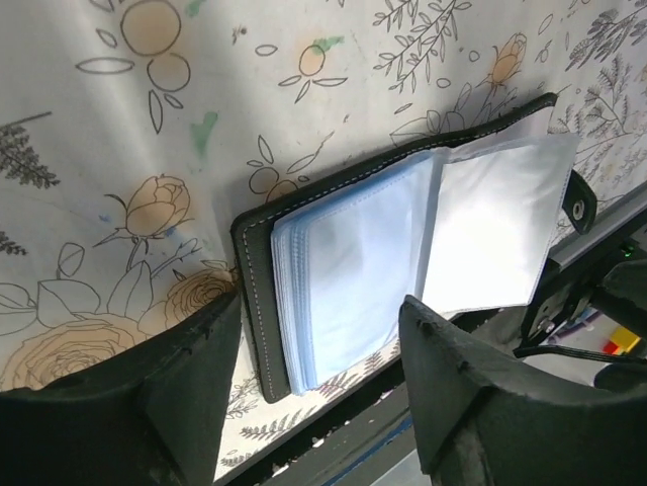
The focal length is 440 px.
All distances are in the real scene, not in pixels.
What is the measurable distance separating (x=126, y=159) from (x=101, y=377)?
5.3 cm

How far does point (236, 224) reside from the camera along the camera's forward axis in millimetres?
129

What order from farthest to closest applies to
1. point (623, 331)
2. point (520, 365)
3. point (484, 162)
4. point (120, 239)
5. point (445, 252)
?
point (623, 331), point (445, 252), point (484, 162), point (120, 239), point (520, 365)

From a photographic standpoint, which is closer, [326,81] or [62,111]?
[62,111]

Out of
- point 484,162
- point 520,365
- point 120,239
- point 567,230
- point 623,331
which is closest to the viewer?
point 520,365

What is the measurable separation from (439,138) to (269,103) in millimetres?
75

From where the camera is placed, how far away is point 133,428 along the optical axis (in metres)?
0.067

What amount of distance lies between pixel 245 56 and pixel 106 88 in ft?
0.110

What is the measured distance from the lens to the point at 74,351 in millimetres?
125

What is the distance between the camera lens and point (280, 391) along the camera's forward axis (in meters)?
0.189

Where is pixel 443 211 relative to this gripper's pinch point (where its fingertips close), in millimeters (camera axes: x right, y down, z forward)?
(52, -33, 29)

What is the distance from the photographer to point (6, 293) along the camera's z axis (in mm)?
105

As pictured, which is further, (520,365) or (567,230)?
(567,230)

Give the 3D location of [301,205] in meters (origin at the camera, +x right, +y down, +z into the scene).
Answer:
(-0.007, -0.012, 0.136)

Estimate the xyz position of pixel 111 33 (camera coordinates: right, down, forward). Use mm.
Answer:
(-44, -43, 90)

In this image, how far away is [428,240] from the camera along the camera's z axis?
0.185 metres

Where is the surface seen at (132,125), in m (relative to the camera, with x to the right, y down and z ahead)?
(-0.045, -0.028, 0.102)

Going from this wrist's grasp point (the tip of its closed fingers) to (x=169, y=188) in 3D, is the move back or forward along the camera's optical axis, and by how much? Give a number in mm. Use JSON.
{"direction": "back", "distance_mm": 33}

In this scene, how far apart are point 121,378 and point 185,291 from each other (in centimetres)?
6.3

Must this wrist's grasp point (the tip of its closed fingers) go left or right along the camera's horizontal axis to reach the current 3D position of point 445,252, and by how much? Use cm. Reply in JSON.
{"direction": "right", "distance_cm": 5.7}

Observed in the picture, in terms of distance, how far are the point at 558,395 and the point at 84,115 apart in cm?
10.6

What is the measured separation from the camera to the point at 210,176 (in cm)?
12.1

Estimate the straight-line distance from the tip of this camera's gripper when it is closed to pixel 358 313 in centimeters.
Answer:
3.7

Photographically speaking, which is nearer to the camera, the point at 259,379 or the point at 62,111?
the point at 62,111

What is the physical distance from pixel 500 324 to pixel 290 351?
0.211 meters

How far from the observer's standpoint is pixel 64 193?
0.101 m

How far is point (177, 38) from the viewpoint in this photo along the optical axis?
9.7 centimetres
